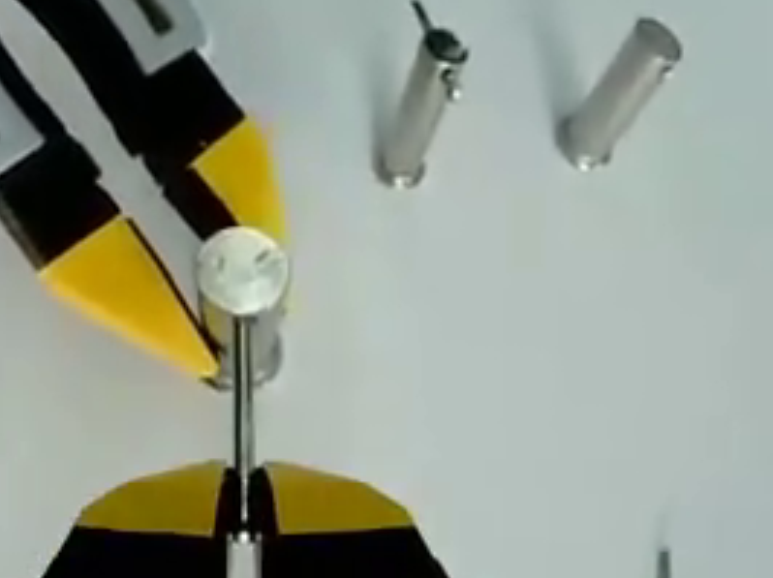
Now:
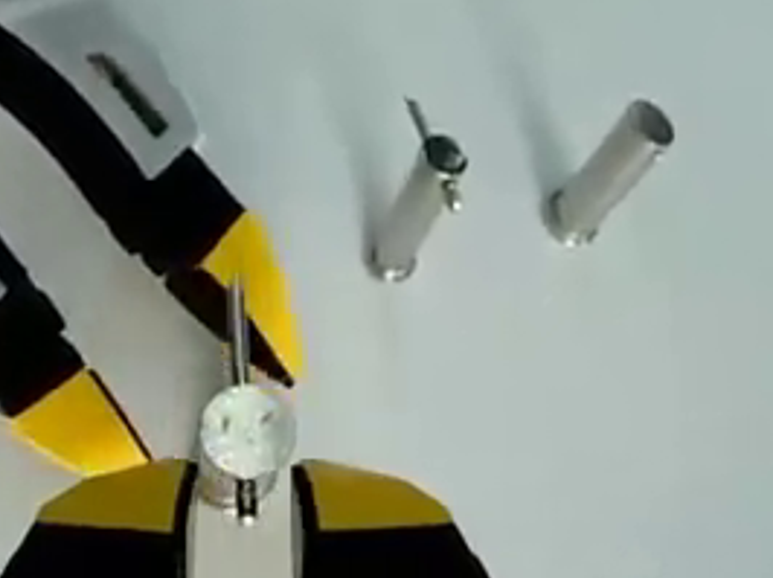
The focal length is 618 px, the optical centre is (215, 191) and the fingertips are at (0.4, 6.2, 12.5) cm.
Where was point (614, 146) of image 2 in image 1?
[624, 62]
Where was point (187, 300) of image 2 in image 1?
[182, 210]
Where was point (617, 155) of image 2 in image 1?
[627, 71]
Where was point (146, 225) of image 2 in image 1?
[144, 121]
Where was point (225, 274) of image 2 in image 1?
[217, 178]
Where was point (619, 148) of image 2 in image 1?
[629, 64]
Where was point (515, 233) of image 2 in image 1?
[525, 151]
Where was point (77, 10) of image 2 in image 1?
out of view
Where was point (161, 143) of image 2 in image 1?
[164, 42]
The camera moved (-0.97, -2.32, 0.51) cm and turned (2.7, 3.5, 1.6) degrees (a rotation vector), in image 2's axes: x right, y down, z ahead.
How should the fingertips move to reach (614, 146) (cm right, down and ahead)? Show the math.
In image 1: (624, 62)
Lens distortion: too large to triangulate
Estimated depth ≈ 17.6 cm
Right of the camera ≈ 13.4 cm
Down from the camera ≈ -1.5 cm
Offset = (right, down, depth) − fingertips = (13.4, -1.5, 17.6) − (0.4, 6.2, 12.5) = (13.0, -7.7, 5.1) cm
Between the fingers? no
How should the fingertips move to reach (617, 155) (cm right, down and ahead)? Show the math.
In image 1: (627, 71)
Lens distortion: too large to triangulate
Estimated depth ≈ 17.5 cm
Right of the camera ≈ 13.4 cm
Down from the camera ≈ -1.2 cm
Offset = (right, down, depth) − fingertips = (13.4, -1.2, 17.5) − (0.4, 6.2, 12.5) = (13.0, -7.4, 5.0) cm
Between the fingers? no
